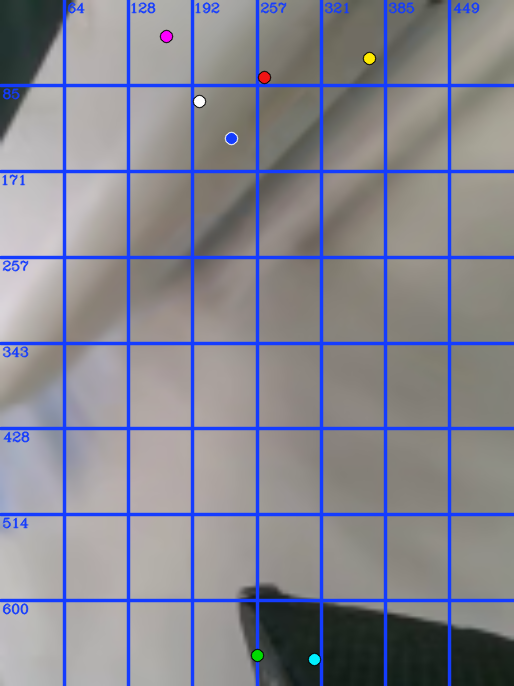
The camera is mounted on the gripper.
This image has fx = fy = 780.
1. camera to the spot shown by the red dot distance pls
81 mm.
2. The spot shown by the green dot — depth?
92 mm.
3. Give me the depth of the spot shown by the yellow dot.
86 mm.
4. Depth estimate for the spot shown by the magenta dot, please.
83 mm.
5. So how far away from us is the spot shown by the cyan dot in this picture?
78 mm.
